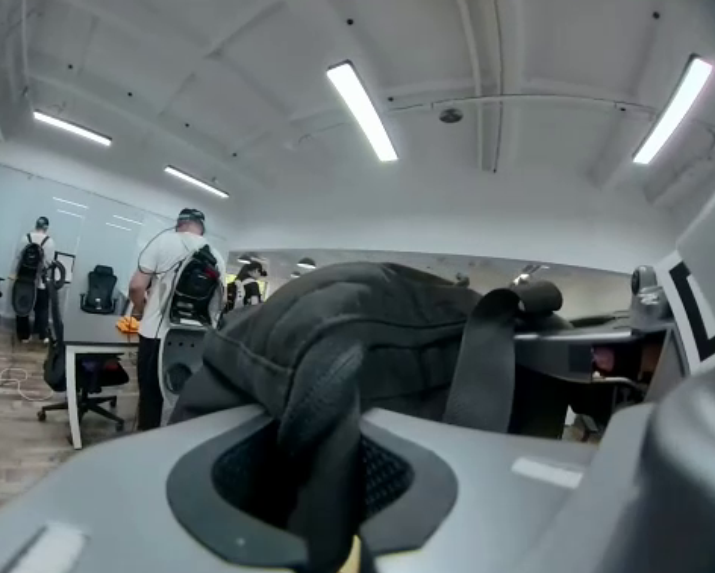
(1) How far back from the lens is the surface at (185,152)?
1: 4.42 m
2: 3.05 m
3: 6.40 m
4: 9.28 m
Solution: 2
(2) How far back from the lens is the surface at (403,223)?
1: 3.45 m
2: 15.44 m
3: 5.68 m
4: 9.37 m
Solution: 1
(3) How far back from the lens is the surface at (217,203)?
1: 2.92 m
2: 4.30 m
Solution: 2
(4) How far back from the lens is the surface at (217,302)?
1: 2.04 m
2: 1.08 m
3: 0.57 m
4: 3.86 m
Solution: 2
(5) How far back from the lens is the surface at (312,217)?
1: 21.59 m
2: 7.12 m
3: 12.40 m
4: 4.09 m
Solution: 4
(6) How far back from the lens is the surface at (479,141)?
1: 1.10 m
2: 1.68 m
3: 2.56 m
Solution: 3
